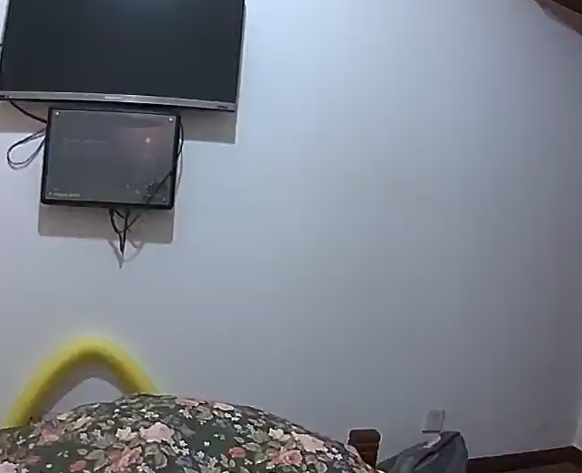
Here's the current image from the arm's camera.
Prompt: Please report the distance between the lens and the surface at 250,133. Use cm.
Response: The surface at 250,133 sits 174.5 centimetres from the camera.

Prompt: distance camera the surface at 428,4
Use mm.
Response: Along the camera's viewing axis, the surface at 428,4 is 1918 millimetres out.

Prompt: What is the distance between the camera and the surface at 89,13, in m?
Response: The range from the camera to the surface at 89,13 is 1.511 metres.

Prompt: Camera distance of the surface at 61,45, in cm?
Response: The distance from the camera to the surface at 61,45 is 149.0 centimetres.

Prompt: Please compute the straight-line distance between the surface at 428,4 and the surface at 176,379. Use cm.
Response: Going straight from the surface at 428,4 to the surface at 176,379 covers 160.9 centimetres.

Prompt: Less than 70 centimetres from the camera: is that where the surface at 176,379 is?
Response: Nope

